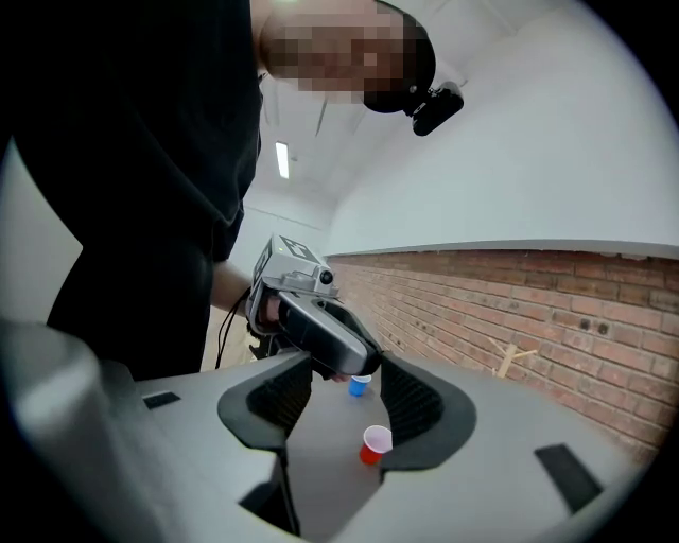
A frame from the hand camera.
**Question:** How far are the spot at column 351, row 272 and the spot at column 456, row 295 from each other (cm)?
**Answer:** 136.7 cm

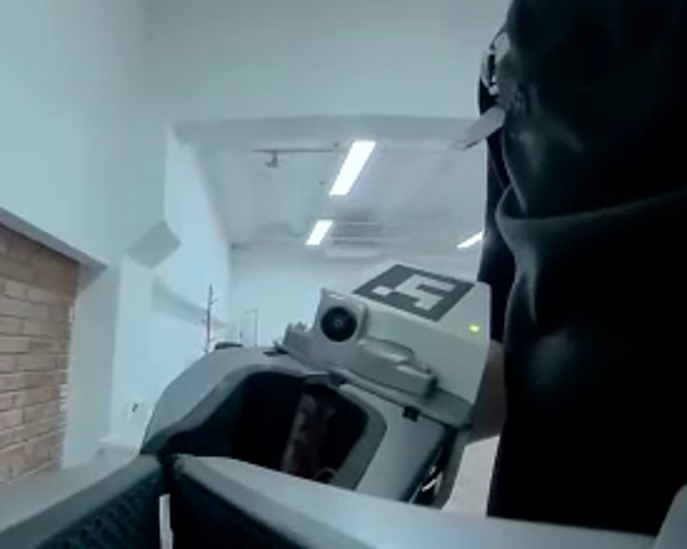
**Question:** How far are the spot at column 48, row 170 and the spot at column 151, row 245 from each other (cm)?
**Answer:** 68.4 cm

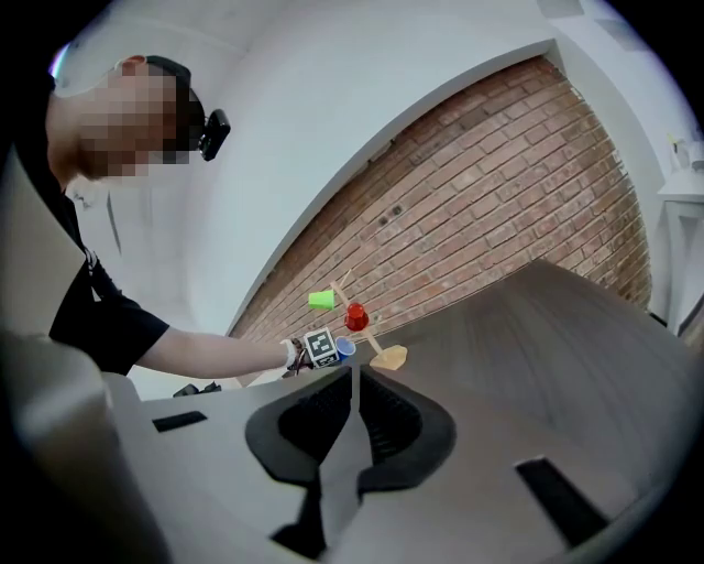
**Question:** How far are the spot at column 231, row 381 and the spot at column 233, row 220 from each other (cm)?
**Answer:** 384.7 cm

